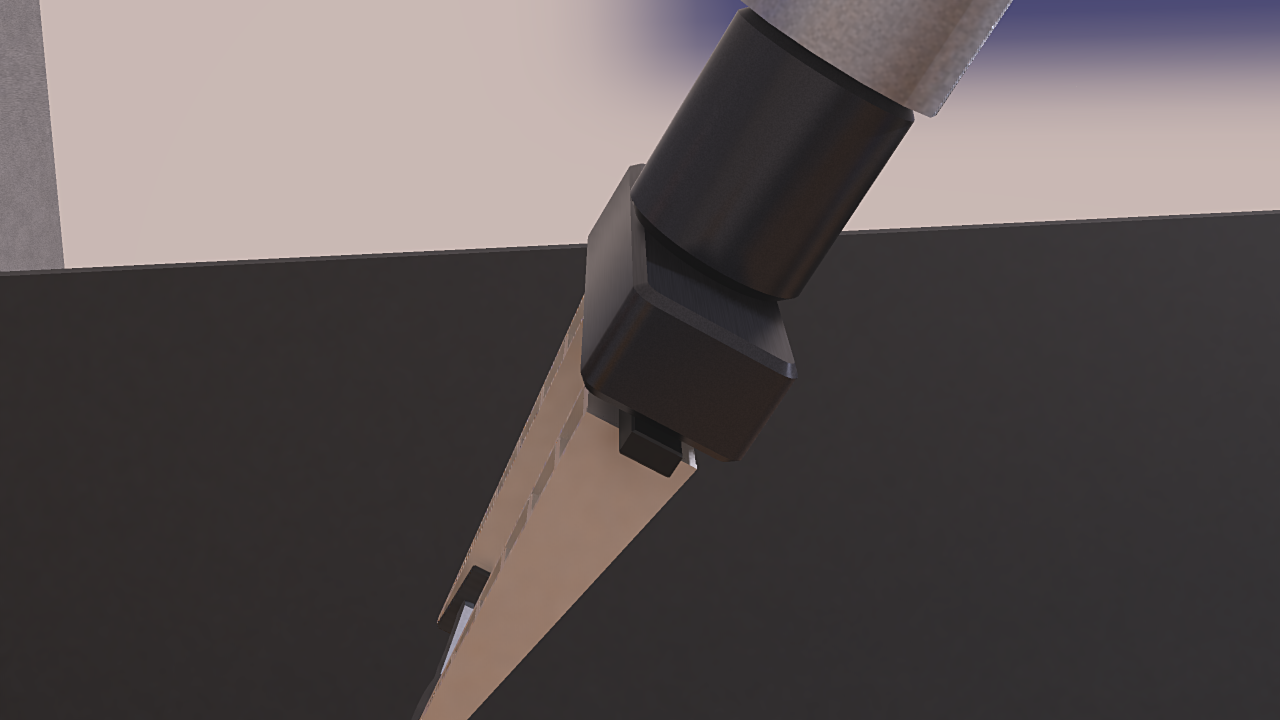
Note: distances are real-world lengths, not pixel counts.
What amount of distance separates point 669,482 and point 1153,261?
2.154 feet

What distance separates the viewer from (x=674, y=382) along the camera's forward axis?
0.287m

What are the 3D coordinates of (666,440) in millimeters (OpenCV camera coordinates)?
(5, 16, 290)

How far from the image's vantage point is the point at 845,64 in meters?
0.287

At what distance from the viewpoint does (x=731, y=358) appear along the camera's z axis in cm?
28.5

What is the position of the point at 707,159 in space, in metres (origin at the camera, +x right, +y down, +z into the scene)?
(0.014, -0.042, 0.302)

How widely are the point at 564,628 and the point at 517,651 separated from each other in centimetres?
49.9

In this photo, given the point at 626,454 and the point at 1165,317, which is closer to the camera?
the point at 626,454

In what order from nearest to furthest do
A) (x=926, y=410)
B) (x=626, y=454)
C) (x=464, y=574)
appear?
(x=626, y=454) → (x=464, y=574) → (x=926, y=410)

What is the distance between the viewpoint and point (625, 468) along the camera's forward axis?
30.4cm

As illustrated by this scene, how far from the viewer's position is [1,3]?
15.961 ft

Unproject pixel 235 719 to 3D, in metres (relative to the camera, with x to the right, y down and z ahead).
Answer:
(-0.218, 0.194, 0.783)

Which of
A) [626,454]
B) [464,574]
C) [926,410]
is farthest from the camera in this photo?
[926,410]

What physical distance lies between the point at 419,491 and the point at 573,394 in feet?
1.439

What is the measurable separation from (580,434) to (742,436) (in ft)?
0.111

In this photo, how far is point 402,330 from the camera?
2.524 feet

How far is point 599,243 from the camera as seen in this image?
1.143 feet

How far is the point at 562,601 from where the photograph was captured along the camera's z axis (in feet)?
1.061

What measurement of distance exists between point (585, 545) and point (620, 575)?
518mm

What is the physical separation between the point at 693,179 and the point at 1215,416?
70.4cm

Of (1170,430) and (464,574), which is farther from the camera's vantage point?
(1170,430)

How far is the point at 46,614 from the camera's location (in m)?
0.748

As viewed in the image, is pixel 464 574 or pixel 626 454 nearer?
pixel 626 454
